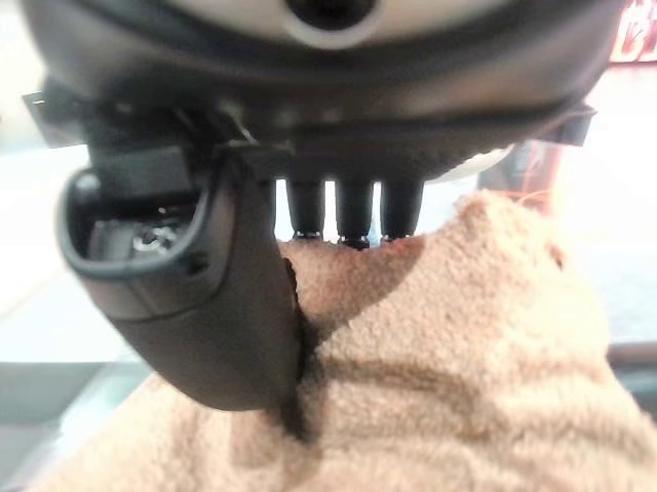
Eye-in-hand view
| sensor-to-point at x=529, y=356 distance | 2.8 in |
| distance from camera to the point at x=397, y=381 | 3.0 in |
| how much farther the point at x=519, y=211 is than the point at x=280, y=92 | 1.4 in |
| farthest of the point at x=532, y=432 and the point at x=138, y=89 | the point at x=532, y=432 |
| the point at x=587, y=469 distance from viewpoint | 2.6 in |
